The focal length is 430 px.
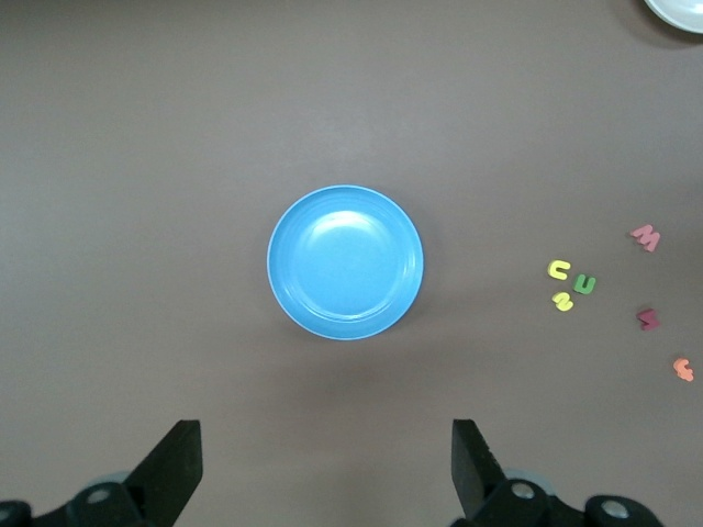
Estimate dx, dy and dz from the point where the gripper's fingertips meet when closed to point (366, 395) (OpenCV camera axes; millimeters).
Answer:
(26, 113, 421)

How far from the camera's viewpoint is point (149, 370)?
0.59 m

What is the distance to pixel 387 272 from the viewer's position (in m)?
0.56

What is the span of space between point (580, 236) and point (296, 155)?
38.5 cm

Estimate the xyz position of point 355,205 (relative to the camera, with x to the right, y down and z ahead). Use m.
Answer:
(0.000, -0.081, 0.549)

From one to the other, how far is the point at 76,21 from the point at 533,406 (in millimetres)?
783

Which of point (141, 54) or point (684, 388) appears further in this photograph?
point (684, 388)

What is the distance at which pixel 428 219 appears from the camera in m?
0.56

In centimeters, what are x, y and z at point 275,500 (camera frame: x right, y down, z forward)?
(-11.5, 33.3, 60.7)

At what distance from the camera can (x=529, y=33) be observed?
20.59 inches

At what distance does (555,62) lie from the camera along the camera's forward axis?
52.6cm

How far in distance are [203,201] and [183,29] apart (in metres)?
0.22

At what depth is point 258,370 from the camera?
585mm

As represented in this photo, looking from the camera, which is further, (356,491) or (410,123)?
(356,491)

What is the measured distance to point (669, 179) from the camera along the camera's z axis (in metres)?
0.54

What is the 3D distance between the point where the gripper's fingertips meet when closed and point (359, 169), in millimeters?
430

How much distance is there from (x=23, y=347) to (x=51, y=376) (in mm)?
54

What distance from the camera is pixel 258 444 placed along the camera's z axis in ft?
1.96

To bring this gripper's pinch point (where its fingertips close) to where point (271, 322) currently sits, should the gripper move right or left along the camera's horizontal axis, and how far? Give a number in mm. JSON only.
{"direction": "left", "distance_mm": 102}

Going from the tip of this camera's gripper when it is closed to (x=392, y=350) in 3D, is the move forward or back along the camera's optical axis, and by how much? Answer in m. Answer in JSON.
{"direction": "forward", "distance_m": 0.413}

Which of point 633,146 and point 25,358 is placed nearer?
point 633,146

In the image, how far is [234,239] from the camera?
0.56 m

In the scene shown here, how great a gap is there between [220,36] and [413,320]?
1.445 feet

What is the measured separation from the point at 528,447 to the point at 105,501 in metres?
0.61

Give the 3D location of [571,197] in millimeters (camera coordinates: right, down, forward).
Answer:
(280, -92, 547)
